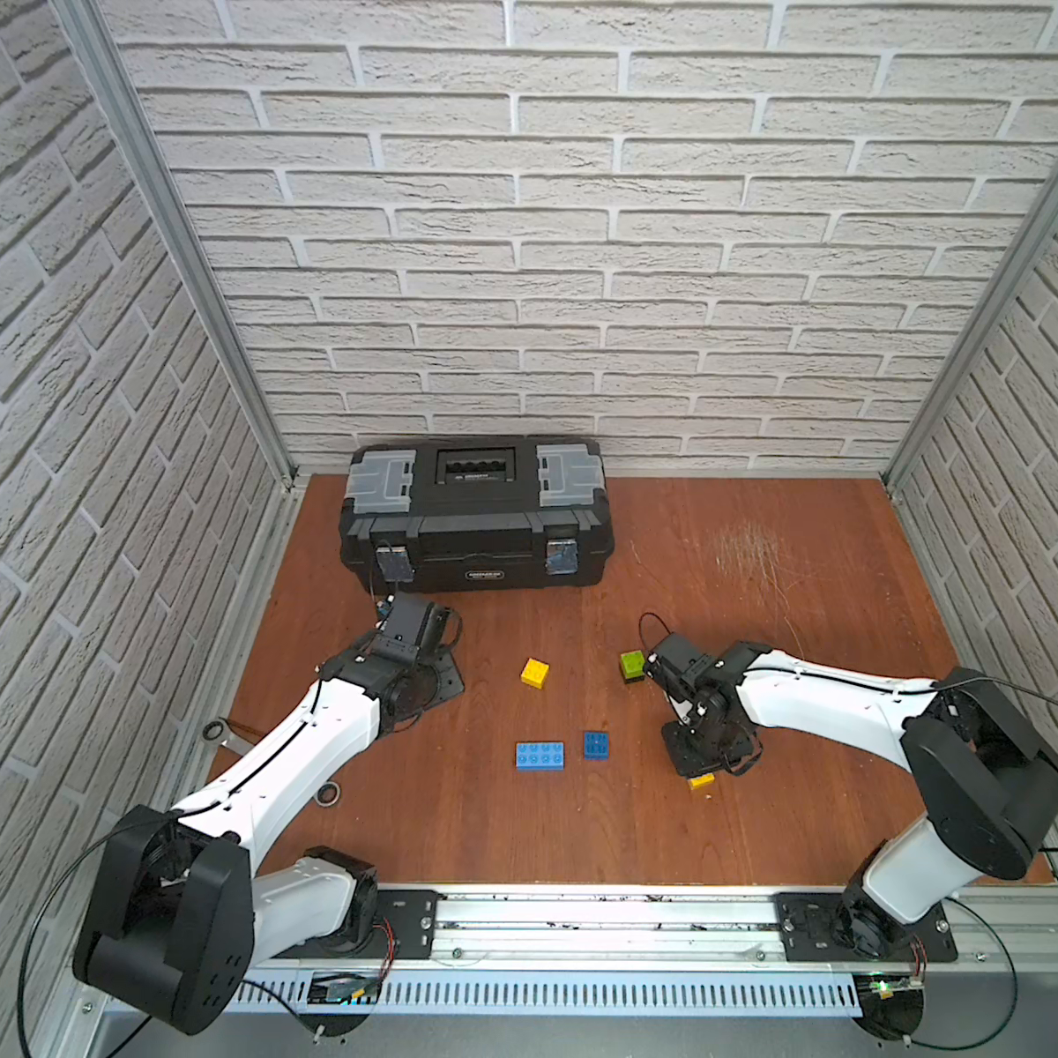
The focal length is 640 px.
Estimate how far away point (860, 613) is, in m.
1.04
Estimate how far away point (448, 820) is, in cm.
83.4
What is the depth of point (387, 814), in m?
0.84
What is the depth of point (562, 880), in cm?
79.2
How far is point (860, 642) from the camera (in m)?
1.01
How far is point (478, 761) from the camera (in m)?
0.88
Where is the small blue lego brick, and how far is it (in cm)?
(597, 745), 88.2 cm
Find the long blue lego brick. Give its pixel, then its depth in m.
(532, 756), 0.872 m
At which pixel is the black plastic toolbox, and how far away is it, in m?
(471, 515), 0.934 m
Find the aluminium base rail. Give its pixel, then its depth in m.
(525, 931), 0.774 m
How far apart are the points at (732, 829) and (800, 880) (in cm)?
9.5
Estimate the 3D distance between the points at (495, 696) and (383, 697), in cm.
37.1
